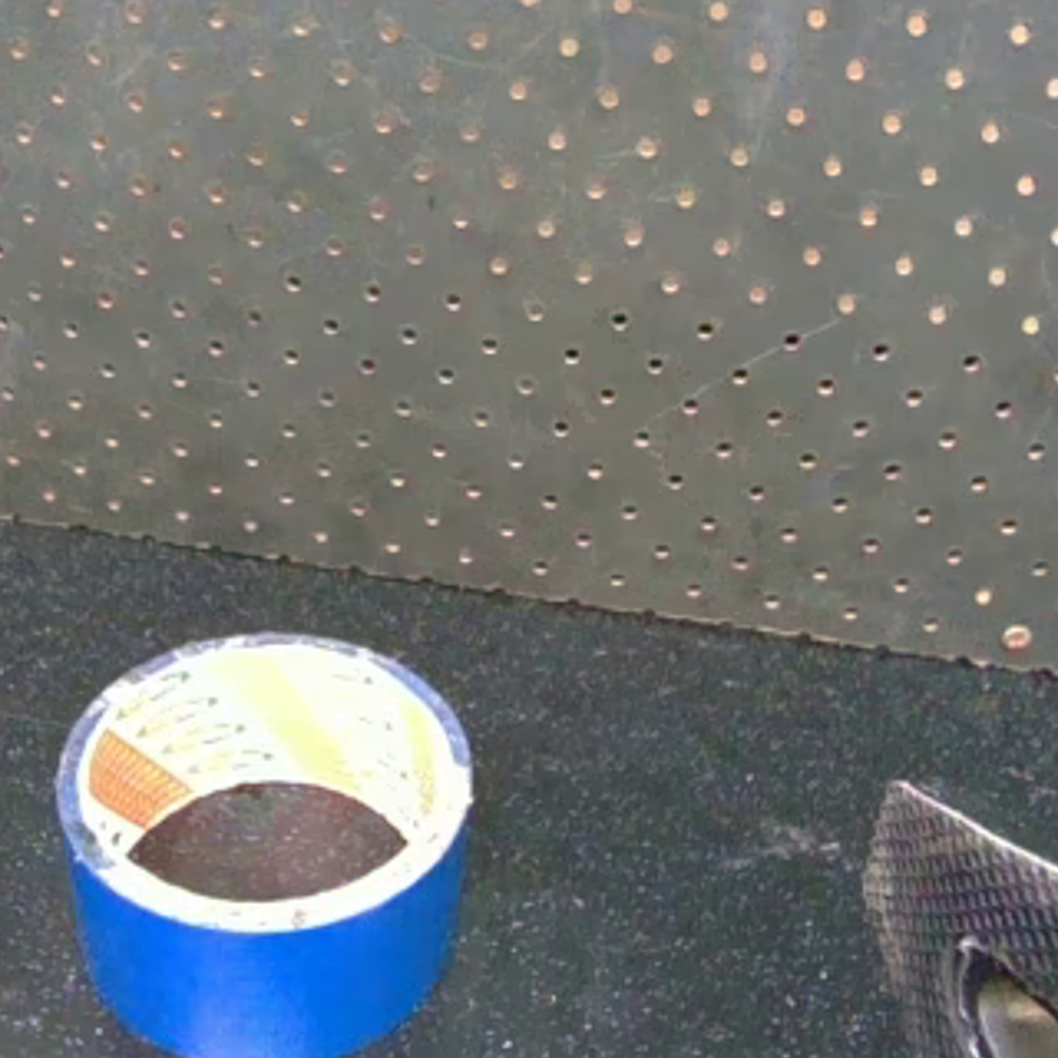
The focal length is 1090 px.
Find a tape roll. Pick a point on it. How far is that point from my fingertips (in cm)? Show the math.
Where the fingertips would meet: pixel (377, 809), depth: about 9.9 cm
Tape roll: pixel (266, 752), depth: about 29.7 cm
Forward = object depth - fingertip depth = 29.7 - 9.9 = 19.8 cm
Right of the fingertips: about -3.0 cm
Down from the fingertips: about 4.5 cm
Straight-line distance = sqrt(forward^2 + right^2 + down^2) = sqrt(19.8^2 + (-3.0)^2 + 4.5^2) = 20.5 cm
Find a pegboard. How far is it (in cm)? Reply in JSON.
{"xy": [781, 262], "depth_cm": 31.2}
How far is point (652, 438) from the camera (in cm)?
34.3
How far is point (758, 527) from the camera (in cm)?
34.9
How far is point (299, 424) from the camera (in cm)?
36.7
